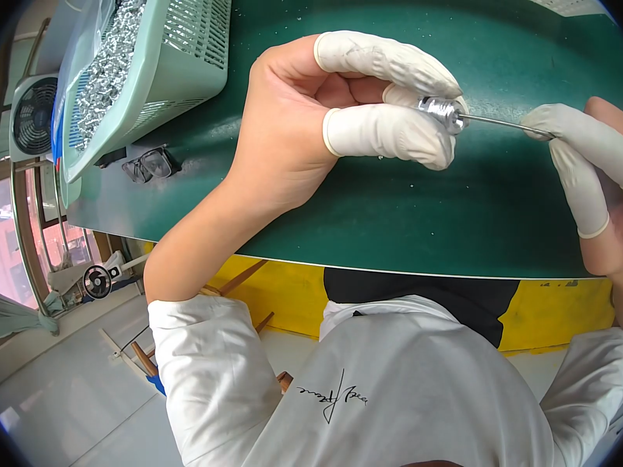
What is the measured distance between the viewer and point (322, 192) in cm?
18.6

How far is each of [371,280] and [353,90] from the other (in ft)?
1.226

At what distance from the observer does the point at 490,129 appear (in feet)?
0.396

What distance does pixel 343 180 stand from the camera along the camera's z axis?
0.177 m

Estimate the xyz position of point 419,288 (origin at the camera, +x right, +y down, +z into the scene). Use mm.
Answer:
(202, 103, 408)

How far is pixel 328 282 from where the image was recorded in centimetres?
50.7

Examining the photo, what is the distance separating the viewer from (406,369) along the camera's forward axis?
258 millimetres

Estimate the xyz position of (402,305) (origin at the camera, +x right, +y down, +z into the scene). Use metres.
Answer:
(0.172, 0.135, 0.412)

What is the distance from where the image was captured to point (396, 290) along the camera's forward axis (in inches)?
16.65

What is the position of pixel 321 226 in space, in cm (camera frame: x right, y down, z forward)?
(0.8, -0.5, 19.4)

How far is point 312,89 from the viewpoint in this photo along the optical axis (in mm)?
103

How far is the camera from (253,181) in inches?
4.63

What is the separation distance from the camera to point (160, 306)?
0.794 feet
